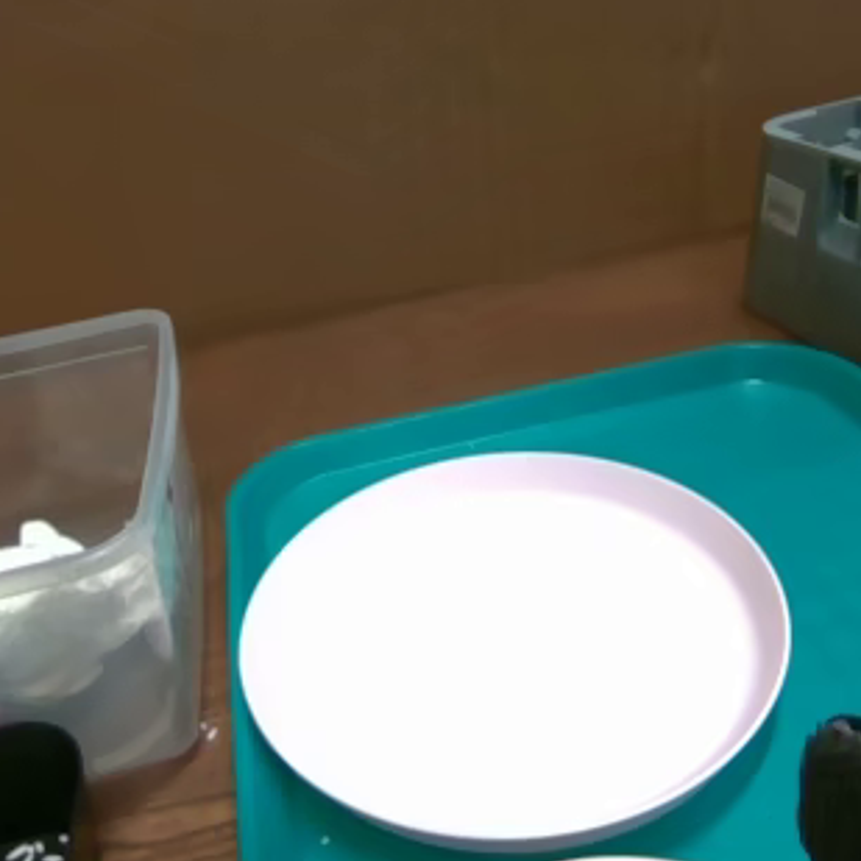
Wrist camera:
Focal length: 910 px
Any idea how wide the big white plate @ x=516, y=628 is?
7.1 inches.
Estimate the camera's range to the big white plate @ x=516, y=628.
13.0 inches.
